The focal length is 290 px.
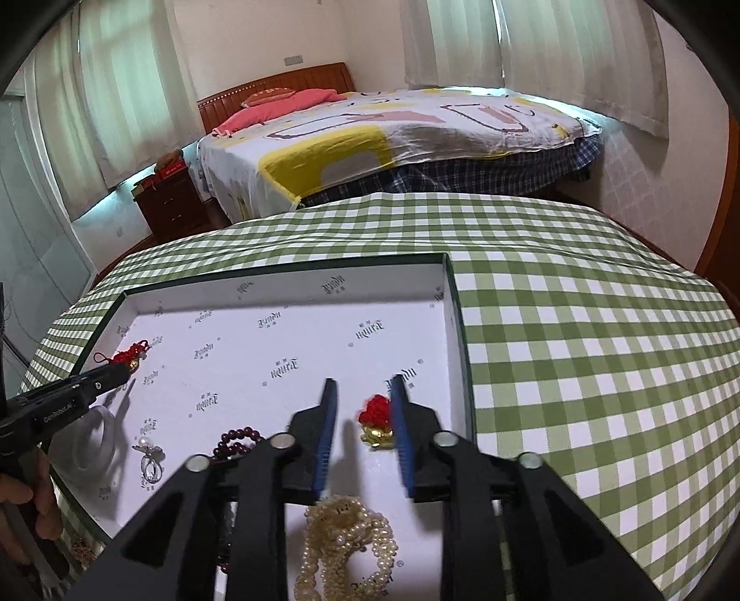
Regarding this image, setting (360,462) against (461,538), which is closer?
(461,538)

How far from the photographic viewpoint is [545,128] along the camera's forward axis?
63.2 centimetres

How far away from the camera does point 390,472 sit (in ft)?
0.391

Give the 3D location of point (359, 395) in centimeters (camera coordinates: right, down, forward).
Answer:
(-0.2, 4.3, 15.1)

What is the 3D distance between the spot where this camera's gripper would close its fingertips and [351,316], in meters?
0.073

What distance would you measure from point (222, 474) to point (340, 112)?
89.6 centimetres

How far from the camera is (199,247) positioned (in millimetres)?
338

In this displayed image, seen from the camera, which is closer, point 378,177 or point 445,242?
point 445,242

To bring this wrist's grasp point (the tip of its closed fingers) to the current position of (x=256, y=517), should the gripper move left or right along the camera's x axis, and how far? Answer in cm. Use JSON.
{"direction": "left", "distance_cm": 2.5}

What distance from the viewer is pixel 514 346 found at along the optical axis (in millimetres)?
156

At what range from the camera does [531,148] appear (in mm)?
592

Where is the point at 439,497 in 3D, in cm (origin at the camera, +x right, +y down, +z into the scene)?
(2.1, 4.9, 6.4)

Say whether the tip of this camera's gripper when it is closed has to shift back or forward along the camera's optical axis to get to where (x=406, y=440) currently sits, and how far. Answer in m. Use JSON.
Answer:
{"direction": "back", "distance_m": 0.048}

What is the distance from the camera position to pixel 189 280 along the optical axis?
0.700ft

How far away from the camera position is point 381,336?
175mm

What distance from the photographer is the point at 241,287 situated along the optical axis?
208mm

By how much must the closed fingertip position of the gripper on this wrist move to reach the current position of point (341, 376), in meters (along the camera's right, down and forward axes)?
(-0.013, -0.002, 0.032)

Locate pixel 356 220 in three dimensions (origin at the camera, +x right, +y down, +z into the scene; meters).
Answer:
(-0.007, -0.116, 0.327)

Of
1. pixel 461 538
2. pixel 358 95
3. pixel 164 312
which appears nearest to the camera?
pixel 461 538

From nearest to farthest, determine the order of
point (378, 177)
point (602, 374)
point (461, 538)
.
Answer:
1. point (461, 538)
2. point (602, 374)
3. point (378, 177)

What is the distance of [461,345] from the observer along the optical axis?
124 millimetres

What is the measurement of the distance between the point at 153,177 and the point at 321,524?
2.287 meters

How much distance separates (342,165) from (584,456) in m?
0.457

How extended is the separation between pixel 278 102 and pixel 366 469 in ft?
7.110

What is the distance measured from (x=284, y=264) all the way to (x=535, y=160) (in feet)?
2.737

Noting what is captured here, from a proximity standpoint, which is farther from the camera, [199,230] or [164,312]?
[199,230]

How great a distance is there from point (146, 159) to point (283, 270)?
2354 millimetres
